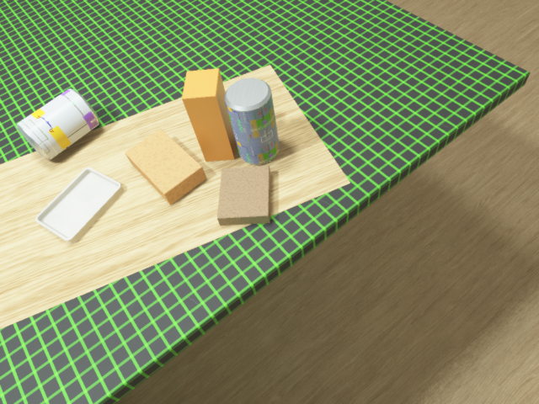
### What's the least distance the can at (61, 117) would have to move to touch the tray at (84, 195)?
0.062 metres

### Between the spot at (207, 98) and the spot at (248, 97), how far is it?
0.056 metres

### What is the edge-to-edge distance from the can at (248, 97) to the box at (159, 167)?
0.063 metres

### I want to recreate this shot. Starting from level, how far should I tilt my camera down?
55 degrees

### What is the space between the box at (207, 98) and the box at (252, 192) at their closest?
0.033 metres

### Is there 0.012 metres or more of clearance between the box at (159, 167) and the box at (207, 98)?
yes

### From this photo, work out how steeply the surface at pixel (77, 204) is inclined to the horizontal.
0 degrees

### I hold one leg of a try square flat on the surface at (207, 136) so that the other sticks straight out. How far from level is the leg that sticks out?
0 degrees

